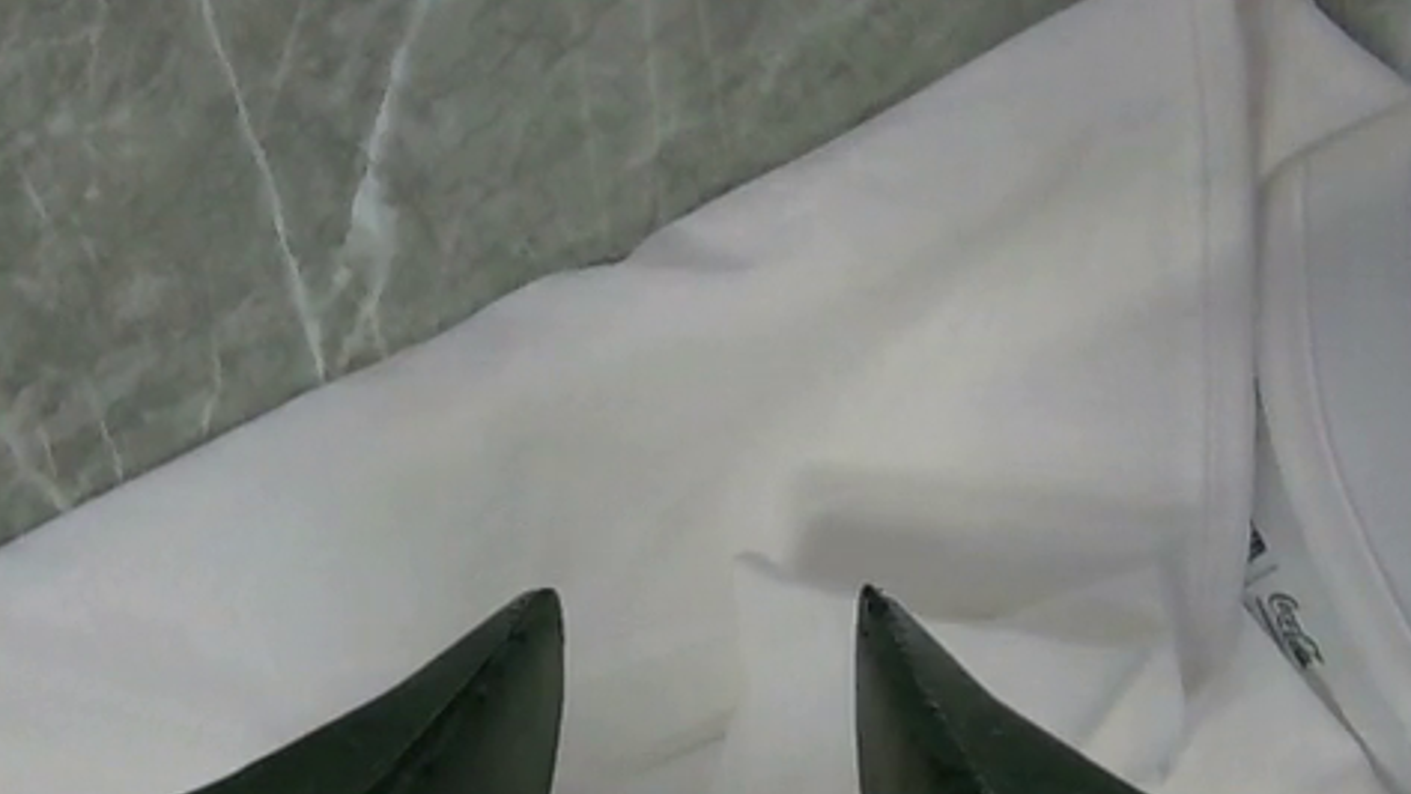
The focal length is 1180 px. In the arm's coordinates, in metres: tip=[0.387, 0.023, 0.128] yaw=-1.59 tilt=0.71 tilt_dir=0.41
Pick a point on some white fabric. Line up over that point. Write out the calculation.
White fabric: pixel (944, 362)
Going straight down, the gripper lands at: (901, 440)
Gap right in the picture ≈ 0.009 m
Gap up in the picture ≈ 0.017 m
Picture right, in the arm's axes = (cos(yaw), sin(yaw)) = (cos(-1.59), sin(-1.59)) = (-0.019, -1.000)
Picture up, in the arm's axes = (-sin(yaw), cos(yaw)) = (1.000, -0.019)
Move = gap right × picture right + gap up × picture up = 0.009 × (-0.019, -1.000) + 0.017 × (1.000, -0.019) = (0.017, -0.009) m
New position = tip + move = (0.387, 0.023) + (0.017, -0.009) = (0.404, 0.014) m
Distance to move = √(0.017² + (-0.009)²) = 0.019 m
Lined up before moving (within 0.02 m)? 0.019 < 0.02, so yes
